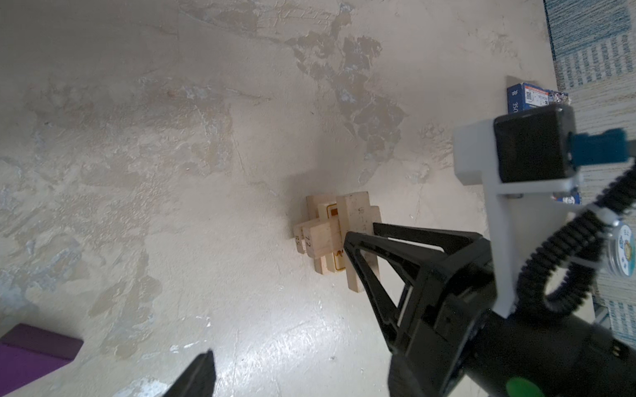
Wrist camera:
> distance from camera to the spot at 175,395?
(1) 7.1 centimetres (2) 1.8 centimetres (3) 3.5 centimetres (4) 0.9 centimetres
(1) 7.1 centimetres
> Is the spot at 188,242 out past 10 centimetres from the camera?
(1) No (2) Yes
(2) Yes
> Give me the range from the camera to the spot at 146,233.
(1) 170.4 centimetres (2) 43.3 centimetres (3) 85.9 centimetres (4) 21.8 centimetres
(4) 21.8 centimetres
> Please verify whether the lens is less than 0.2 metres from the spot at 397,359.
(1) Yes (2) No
(1) Yes
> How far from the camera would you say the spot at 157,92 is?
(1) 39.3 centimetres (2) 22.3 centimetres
(2) 22.3 centimetres
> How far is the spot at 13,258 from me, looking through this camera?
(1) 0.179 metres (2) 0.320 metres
(1) 0.179 metres
